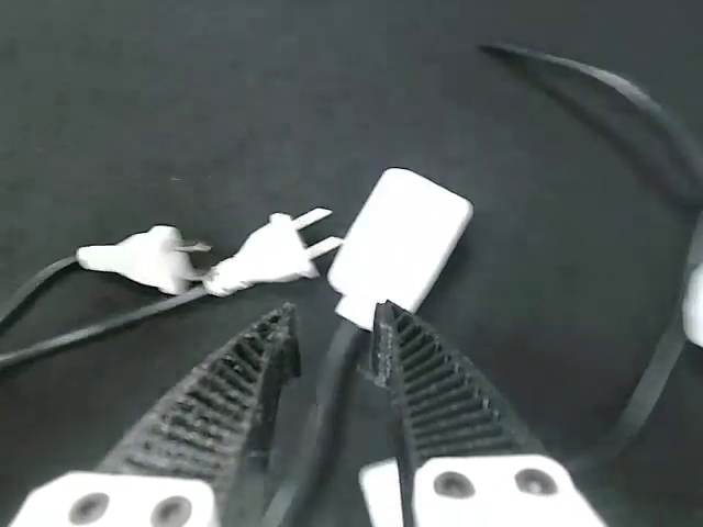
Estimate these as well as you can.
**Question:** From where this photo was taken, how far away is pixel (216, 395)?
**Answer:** 9.6 cm

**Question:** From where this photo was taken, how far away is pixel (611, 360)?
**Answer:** 18.0 cm

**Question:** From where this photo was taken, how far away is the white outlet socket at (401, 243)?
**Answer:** 17.8 cm

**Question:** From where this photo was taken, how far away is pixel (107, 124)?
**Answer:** 22.2 cm

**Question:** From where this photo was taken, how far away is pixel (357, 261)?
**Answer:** 18.2 cm

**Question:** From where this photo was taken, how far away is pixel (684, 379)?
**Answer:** 17.6 cm

